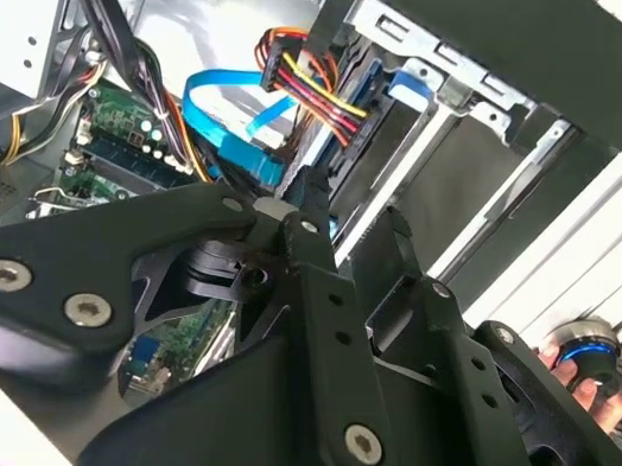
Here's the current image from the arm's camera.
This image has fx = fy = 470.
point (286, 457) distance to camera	67 mm
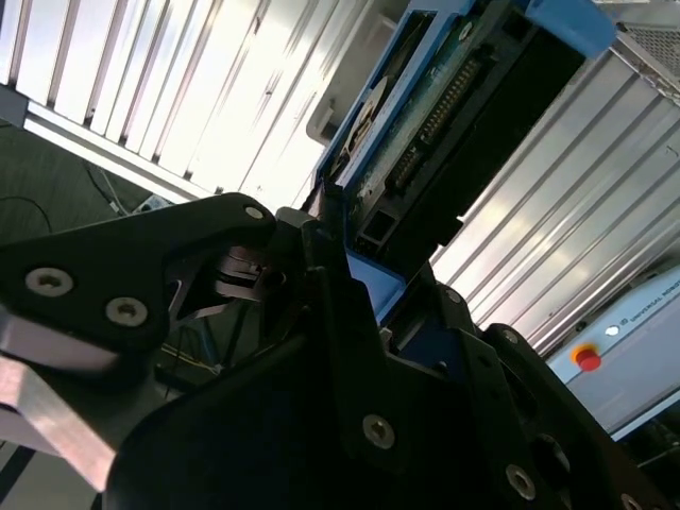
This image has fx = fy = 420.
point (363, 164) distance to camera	153 mm
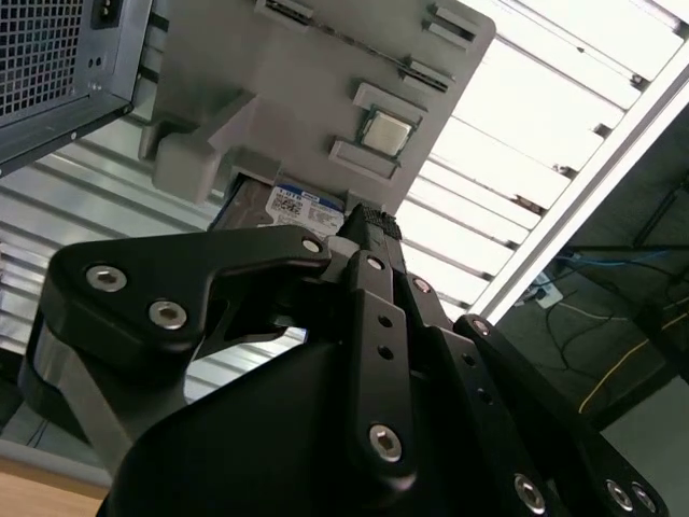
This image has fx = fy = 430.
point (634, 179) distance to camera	1197 mm
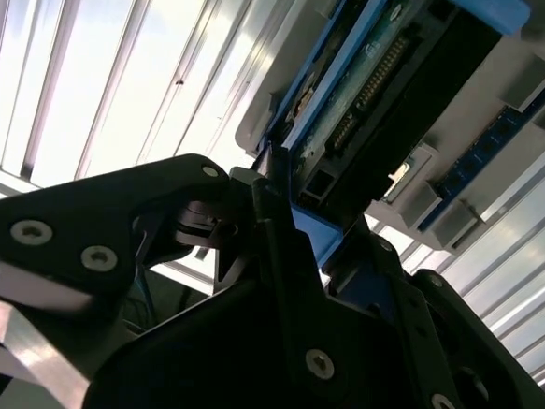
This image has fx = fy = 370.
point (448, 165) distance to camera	281 mm
